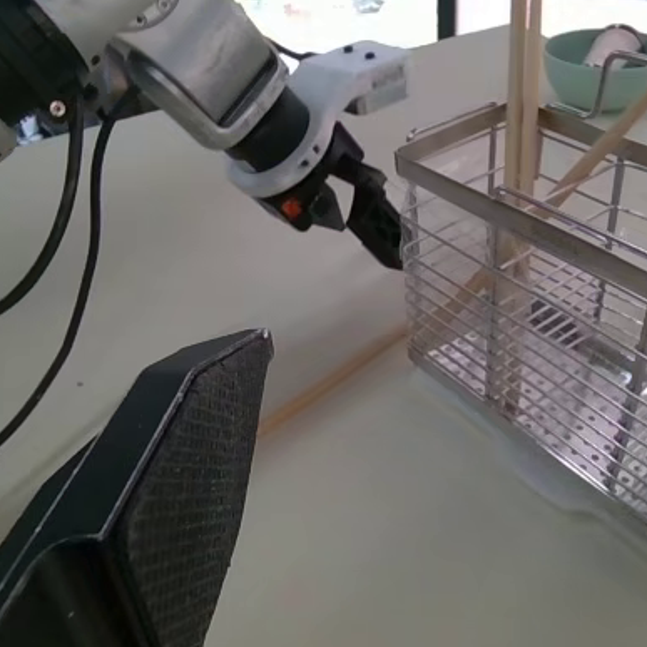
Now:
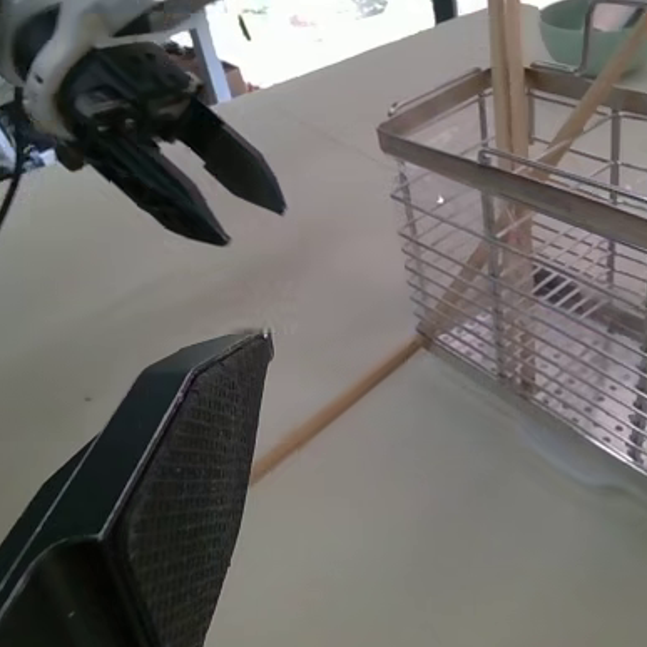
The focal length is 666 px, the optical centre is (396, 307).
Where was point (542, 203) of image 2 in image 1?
[548, 242]
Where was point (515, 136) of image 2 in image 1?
[523, 171]
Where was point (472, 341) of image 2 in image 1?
[460, 360]
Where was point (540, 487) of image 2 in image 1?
[517, 507]
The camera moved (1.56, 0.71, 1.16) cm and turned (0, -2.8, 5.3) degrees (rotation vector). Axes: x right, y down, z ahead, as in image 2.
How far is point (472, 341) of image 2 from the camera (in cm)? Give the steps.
In image 1: (460, 360)
Lens distortion: small
With the camera's turn undone = (460, 360) rotated by (0, 2.8, -5.3) degrees = (498, 353)
Shift in x = 498 - 472 = 26 px
Pixels from centre = 498 - 396 = 102 px
Depth = (focal length · move right - pixels from centre · move ahead) / shift = (666 · 1.56 - 102 · 1.16) / 26 = (1038.96 - 118.32) / 26 = 920.64 / 26 = 35.4 cm
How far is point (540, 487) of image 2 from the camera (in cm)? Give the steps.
In image 1: (517, 507)
Lens distortion: small
With the camera's turn undone = (517, 507) rotated by (0, 2.8, -5.3) degrees = (569, 495)
Shift in x = 569 - 540 = 29 px
Pixels from centre = 569 - 396 = 173 px
Depth = (focal length · move right - pixels from centre · move ahead) / shift = (666 · 1.56 - 173 · 1.16) / 29 = (1038.96 - 200.68) / 29 = 838.28 / 29 = 28.9 cm
